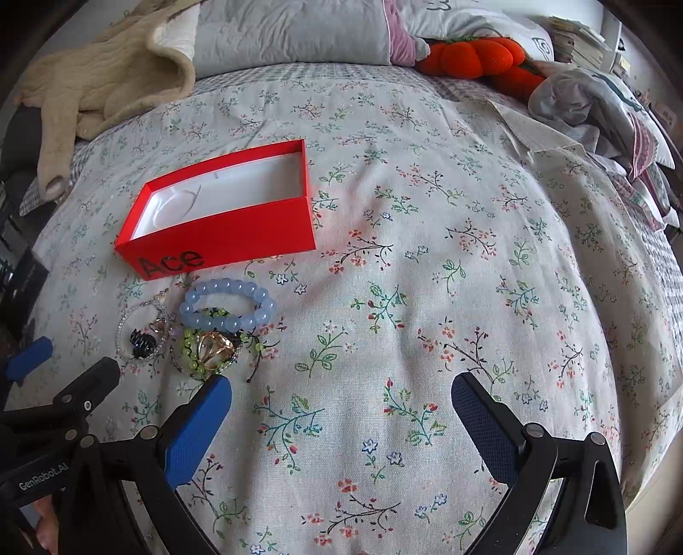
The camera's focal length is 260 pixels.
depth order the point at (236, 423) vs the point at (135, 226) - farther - The point at (135, 226)
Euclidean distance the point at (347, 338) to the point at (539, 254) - 221mm
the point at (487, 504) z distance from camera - 118mm
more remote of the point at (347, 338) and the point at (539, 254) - The point at (539, 254)
